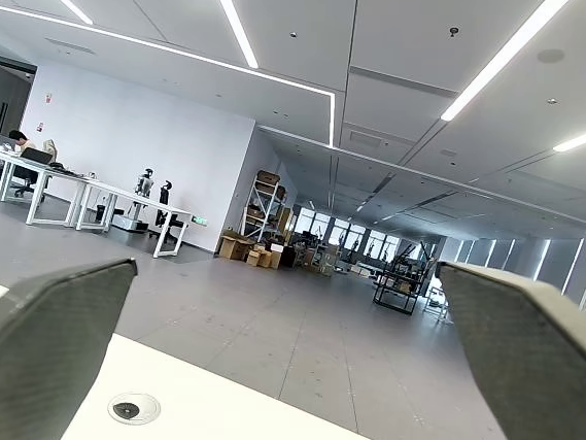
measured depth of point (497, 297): 2.6 in
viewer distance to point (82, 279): 2.6 in
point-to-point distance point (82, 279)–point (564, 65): 116.8 in
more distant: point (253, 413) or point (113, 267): point (253, 413)
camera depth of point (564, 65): 84.8 in
